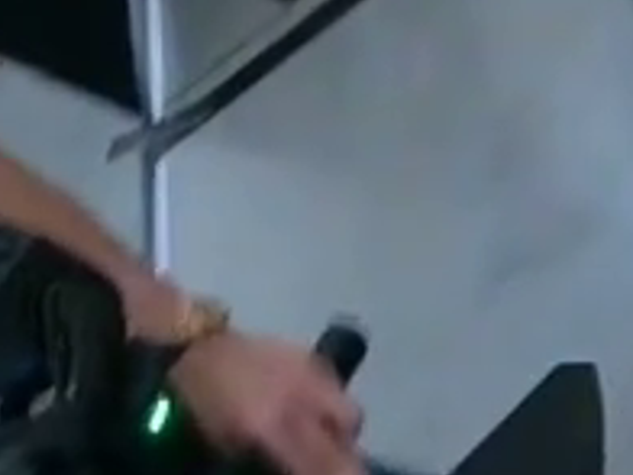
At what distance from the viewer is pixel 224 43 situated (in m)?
2.58

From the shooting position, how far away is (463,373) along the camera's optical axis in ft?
5.61

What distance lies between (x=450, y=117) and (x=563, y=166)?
11.89 inches

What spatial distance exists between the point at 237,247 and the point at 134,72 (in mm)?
699

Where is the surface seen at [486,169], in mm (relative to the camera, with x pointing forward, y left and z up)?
(1783, -291, 116)

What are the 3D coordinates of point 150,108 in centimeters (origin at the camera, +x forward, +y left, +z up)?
(272.9, 38.6, 31.7)

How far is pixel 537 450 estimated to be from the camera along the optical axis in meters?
0.08

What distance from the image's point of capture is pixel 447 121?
188.9cm

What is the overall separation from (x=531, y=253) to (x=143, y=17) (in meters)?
1.57

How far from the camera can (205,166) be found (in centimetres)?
249.3

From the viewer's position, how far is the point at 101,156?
285.9 cm

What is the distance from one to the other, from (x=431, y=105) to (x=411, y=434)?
600 millimetres

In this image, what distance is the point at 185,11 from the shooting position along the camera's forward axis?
2.77m

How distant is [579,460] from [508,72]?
1774mm

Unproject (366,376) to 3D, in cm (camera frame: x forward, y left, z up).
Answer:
(189.2, -9.5, -24.5)

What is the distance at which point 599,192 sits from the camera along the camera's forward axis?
157.4 cm

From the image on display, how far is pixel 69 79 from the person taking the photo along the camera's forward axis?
2.67 metres

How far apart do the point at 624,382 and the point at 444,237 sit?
0.47 m
